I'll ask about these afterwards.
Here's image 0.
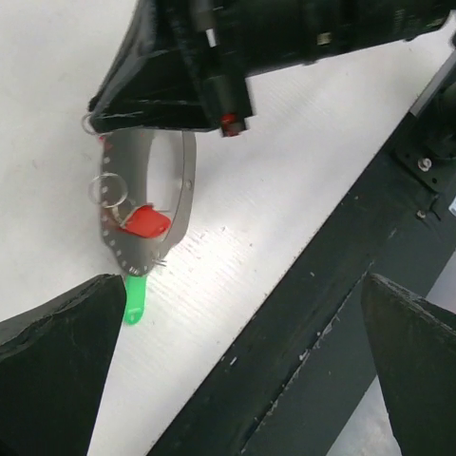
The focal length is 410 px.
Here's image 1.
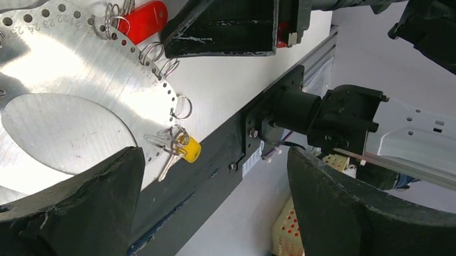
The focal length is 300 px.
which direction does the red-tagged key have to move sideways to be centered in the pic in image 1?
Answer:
right
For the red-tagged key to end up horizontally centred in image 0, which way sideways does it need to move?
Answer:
right
